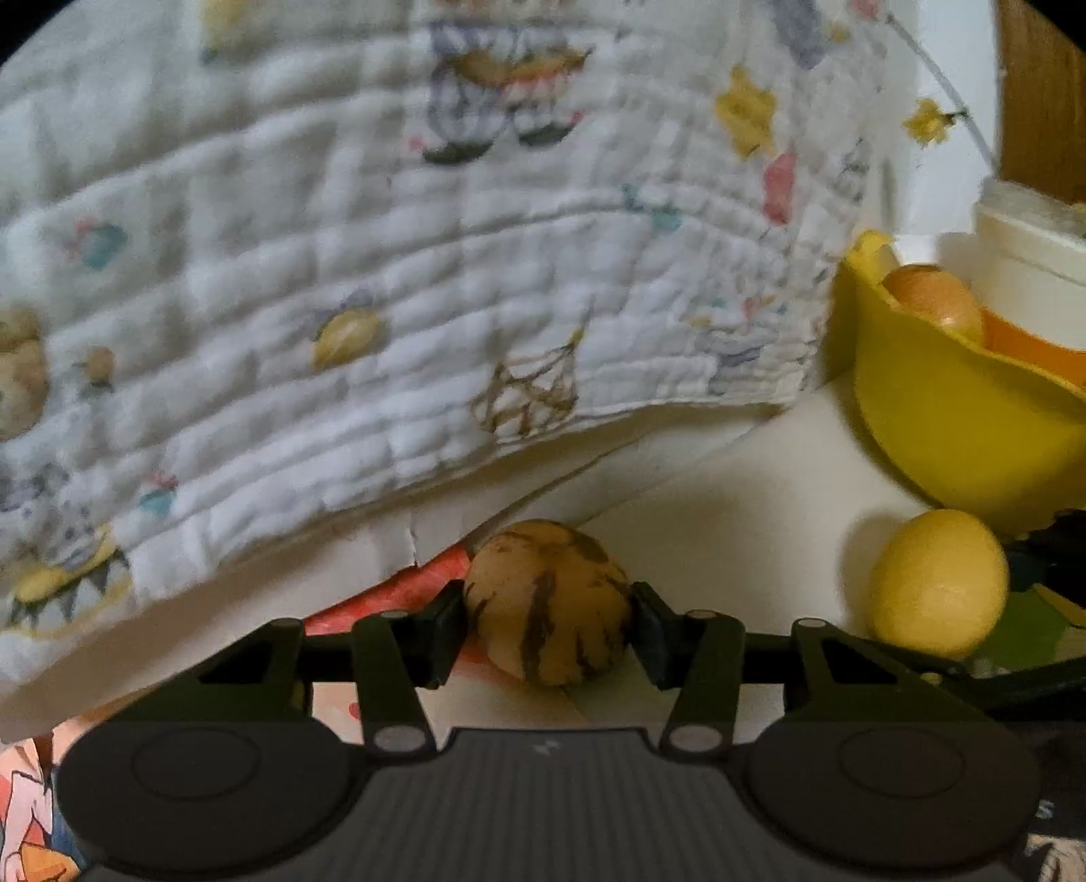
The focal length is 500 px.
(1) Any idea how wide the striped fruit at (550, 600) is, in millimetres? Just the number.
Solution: 47
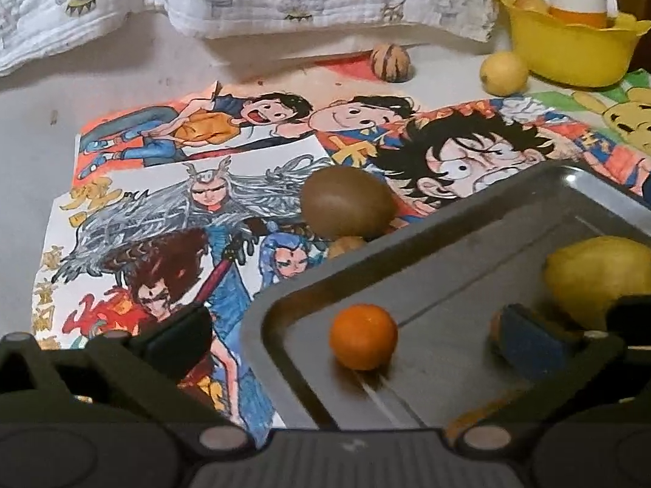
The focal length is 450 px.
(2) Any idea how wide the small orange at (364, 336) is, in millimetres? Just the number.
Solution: 32
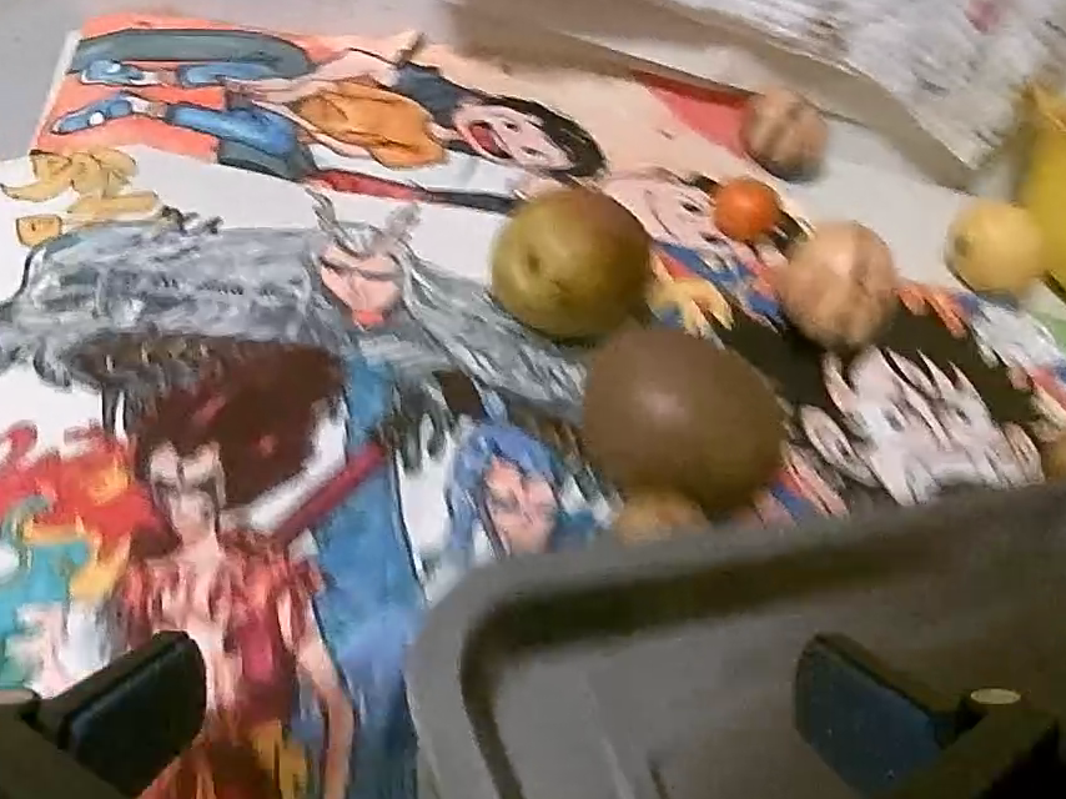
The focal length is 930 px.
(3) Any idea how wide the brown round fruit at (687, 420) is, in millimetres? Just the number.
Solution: 63
